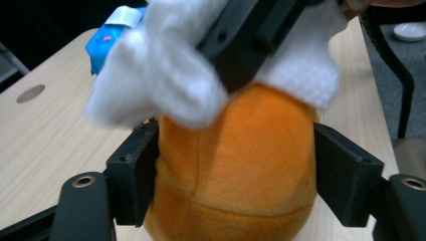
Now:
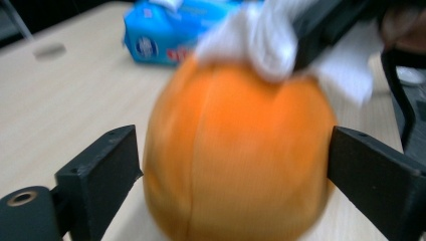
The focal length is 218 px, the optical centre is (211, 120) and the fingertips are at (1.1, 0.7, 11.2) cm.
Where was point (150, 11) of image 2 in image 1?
[109, 35]
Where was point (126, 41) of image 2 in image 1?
[94, 71]
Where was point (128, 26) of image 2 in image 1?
[91, 55]
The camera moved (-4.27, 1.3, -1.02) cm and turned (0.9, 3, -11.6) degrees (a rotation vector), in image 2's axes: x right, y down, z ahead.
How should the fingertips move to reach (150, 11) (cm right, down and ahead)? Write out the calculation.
In image 1: (109, 35)
Lens distortion: small
With the camera's turn undone = (109, 35) rotated by (-0.9, -3, 11.6) degrees = (115, 17)
Disparity in x = 115 − 150 = -35 px
Pixels from centre = 115 − 211 = -96 px
Depth = (focal length × move right − pixels from centre × move ahead) / disparity = (218 × (-4.27) − (-96) × (-1.02)) / (-35) = (-930.86 − 97.92) / (-35) = -1028.78 / (-35) = 29.4 cm
Right of the camera ≈ -8.4 cm
Down from the camera ≈ -14.8 cm
From the fingertips = (right, down, depth) − fingertips = (-8.4, -14.8, 29.4) − (1.1, 0.7, 11.2) = (-9.5, -15.5, 18.2) cm
Between the fingers? no
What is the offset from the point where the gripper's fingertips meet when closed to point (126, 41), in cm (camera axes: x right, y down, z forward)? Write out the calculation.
In image 1: (94, 71)
Lens distortion: small
With the camera's turn undone = (94, 71) rotated by (-0.9, -3, 11.6) degrees = (92, 49)
Disparity in x = 92 − 126 = -34 px
Pixels from centre = 92 − 211 = -119 px
Depth = (focal length × move right − pixels from centre × move ahead) / disparity = (218 × (-4.27) − (-119) × (-1.02)) / (-34) = (-930.86 − 121.38) / (-34) = -1052.24 / (-34) = 30.9 cm
Right of the camera ≈ -12.2 cm
Down from the camera ≈ -11.2 cm
From the fingertips = (right, down, depth) − fingertips = (-12.2, -11.2, 30.9) − (1.1, 0.7, 11.2) = (-13.3, -11.9, 19.7) cm
Between the fingers? no
